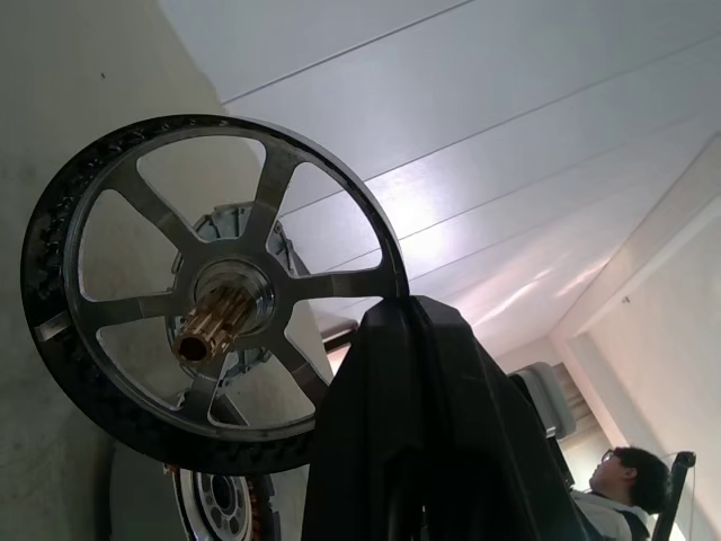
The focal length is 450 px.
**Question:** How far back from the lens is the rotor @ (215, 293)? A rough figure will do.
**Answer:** 10 centimeters from the camera.

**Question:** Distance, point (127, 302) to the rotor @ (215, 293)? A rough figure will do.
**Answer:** About 3 centimeters, straight-line.

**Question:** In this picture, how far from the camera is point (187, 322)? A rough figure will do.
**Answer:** Estimated at 9 centimeters.

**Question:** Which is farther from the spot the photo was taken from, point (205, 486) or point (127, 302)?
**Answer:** Point (205, 486) is further.

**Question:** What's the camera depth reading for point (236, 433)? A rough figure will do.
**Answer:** Maybe 11 centimeters.

